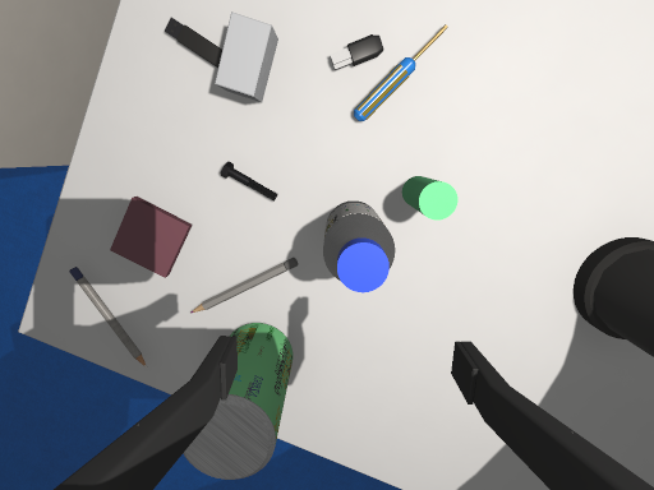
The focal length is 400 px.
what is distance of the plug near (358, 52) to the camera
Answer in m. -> It's 0.310 m away.
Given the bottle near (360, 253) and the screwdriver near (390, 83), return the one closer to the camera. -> The closer one is the bottle.
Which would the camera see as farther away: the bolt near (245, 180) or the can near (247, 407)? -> The bolt sits farther back.
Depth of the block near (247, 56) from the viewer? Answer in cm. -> Its depth is about 28.8 cm.
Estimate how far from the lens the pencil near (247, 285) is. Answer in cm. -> The camera is 35.8 cm from the pencil near (247, 285).
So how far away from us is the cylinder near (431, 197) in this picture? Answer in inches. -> That's 10.8 in.
